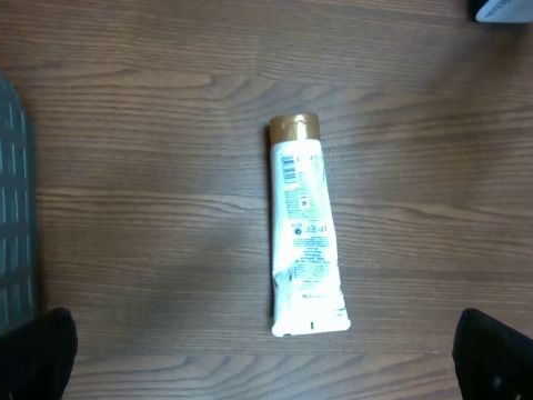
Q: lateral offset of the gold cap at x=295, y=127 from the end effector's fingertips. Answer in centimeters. Right: 3.4 centimeters.
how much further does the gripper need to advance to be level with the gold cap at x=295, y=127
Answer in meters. About 0.256 meters.
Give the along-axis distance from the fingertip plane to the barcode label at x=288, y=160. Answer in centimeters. About 24.2 centimeters.
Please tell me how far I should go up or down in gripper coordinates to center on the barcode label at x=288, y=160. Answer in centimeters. Down: 4.0 centimeters.
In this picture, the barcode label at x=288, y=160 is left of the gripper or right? Right.
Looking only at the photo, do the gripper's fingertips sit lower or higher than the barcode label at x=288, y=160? Lower.
